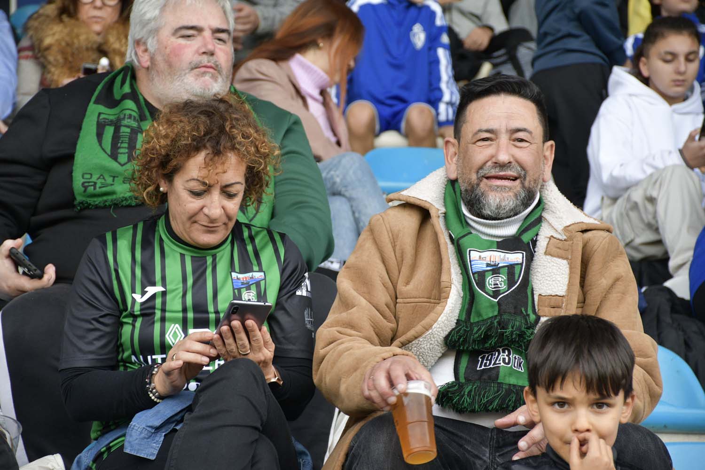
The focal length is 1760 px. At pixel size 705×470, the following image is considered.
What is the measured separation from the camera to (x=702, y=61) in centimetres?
1059

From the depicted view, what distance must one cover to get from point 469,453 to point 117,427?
2.80 ft

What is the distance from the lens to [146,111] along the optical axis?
5.98 metres

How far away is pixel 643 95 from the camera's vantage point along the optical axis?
9.14 meters

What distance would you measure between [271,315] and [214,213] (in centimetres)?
35

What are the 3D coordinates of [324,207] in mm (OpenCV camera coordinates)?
(-95, -95, 6000)

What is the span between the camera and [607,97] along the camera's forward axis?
991 centimetres

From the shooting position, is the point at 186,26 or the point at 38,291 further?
the point at 186,26

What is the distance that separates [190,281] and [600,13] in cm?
653

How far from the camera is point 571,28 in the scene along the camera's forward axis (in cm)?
1055

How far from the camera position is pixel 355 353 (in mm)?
4074

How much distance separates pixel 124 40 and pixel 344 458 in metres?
4.41

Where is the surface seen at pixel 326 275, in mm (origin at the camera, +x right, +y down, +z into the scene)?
(-97, 150, 6582)

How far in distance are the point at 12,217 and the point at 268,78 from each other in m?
2.81

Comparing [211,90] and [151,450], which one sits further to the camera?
[211,90]

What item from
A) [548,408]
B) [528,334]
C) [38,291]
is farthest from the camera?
[38,291]

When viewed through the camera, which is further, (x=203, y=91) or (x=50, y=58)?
(x=50, y=58)

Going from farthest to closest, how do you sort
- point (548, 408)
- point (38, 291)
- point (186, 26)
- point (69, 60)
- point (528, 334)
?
point (69, 60) → point (186, 26) → point (38, 291) → point (528, 334) → point (548, 408)

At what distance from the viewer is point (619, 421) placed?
3.67m

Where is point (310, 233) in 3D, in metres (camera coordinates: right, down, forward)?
(-0.14, 0.00, 5.67)

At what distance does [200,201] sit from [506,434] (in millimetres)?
987

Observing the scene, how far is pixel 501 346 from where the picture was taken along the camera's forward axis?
4355mm

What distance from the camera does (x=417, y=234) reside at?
15.6 feet
